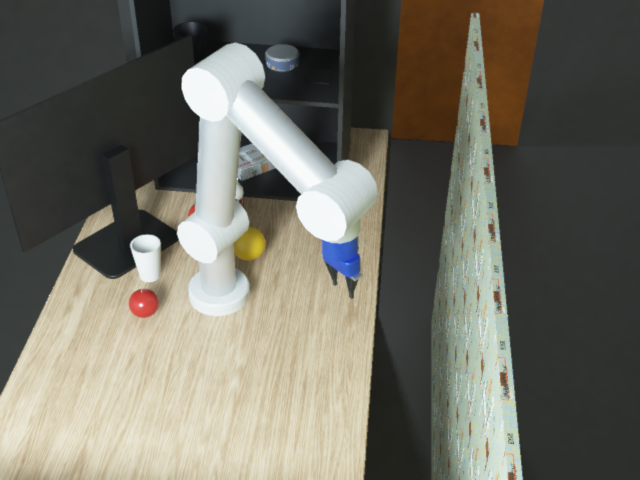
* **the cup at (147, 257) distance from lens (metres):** 1.97
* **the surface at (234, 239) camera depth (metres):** 1.86
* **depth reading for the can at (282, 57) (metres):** 2.17
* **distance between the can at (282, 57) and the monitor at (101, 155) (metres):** 0.53
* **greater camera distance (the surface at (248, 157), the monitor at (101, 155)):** surface at (248, 157)
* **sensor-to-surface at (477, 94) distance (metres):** 1.98
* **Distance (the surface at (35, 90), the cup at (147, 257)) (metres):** 2.55
